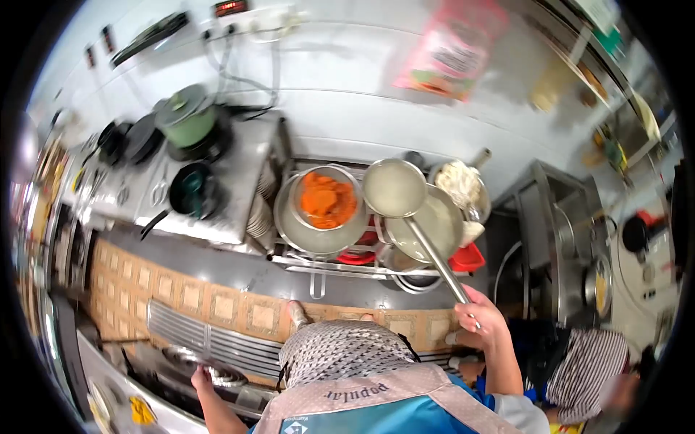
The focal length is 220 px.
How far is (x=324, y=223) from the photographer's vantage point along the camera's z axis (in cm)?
84.0

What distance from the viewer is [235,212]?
0.690 metres

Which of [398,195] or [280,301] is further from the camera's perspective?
[280,301]

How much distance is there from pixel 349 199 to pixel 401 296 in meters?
0.905

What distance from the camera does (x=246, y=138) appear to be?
81.8cm

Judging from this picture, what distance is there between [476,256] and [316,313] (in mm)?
1008

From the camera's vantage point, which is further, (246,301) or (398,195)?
(246,301)

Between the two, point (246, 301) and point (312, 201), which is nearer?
point (312, 201)

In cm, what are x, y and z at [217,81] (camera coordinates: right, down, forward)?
(-53.8, -54.3, 65.2)

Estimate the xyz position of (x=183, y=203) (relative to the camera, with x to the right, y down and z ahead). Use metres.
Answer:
(-0.636, -0.049, 0.667)

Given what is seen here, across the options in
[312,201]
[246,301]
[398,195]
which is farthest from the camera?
[246,301]

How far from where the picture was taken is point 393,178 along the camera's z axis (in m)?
0.514

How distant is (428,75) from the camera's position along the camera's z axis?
55.0 centimetres

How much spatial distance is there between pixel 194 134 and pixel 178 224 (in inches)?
13.53

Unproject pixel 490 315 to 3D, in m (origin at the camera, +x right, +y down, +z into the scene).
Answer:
(0.261, 0.185, 0.327)

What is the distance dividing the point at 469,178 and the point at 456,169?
3.29 inches

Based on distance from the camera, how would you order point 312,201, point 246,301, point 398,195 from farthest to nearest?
point 246,301
point 312,201
point 398,195

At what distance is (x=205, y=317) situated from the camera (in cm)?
118.2

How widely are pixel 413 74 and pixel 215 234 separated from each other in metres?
0.832

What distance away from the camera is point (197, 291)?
1.250 m

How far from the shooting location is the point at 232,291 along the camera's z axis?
4.269ft

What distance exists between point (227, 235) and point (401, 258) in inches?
41.67

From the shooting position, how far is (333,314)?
1324 mm
